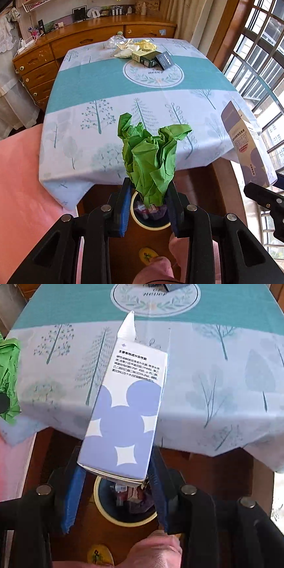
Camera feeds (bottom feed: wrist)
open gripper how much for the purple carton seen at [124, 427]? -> Around 35 mm across.
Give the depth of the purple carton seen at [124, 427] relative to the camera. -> 107 mm from the camera.
